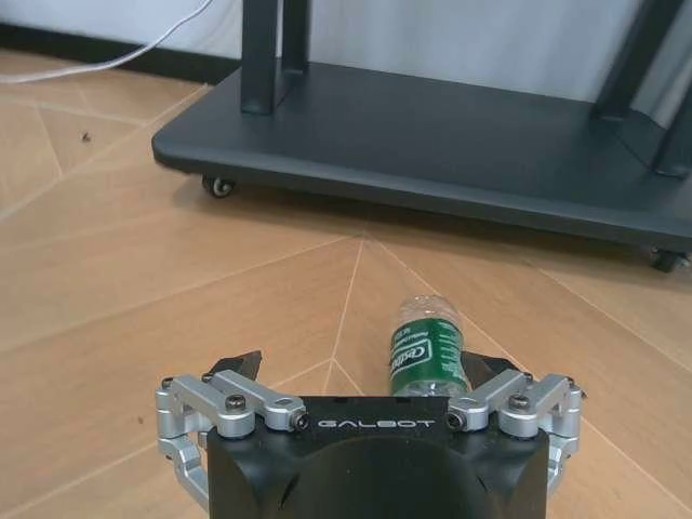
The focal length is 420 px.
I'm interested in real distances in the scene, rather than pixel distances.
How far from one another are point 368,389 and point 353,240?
199mm

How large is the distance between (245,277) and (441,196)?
0.213m

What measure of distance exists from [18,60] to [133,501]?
0.977 m

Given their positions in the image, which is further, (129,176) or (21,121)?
(21,121)

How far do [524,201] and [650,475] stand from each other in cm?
25.1

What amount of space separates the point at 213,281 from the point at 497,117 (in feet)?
1.546

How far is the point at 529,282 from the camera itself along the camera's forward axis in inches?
18.27

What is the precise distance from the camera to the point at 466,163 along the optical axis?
0.478 meters

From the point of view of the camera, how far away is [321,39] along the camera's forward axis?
2.473ft

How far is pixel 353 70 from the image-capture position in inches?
28.46

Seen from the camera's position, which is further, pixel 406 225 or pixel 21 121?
pixel 21 121

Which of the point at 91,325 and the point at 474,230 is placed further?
the point at 474,230

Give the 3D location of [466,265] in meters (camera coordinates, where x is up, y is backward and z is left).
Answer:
(-0.003, -0.480, -0.142)

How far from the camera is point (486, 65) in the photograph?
73.7cm

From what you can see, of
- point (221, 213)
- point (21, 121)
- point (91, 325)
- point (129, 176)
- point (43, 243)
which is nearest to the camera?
point (91, 325)

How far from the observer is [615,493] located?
0.934ft

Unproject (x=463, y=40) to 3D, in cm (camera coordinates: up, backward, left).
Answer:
(38.3, -72.0, -21.0)

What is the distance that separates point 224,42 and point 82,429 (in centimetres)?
76.0

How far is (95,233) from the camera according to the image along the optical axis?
448mm

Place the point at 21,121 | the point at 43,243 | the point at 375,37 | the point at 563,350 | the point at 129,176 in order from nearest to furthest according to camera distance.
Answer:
the point at 563,350 → the point at 43,243 → the point at 129,176 → the point at 21,121 → the point at 375,37

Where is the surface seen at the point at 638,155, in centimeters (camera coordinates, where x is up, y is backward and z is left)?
(14.1, -54.7, -38.9)

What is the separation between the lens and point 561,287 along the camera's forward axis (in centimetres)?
46.3

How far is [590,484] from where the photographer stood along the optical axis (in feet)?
0.947
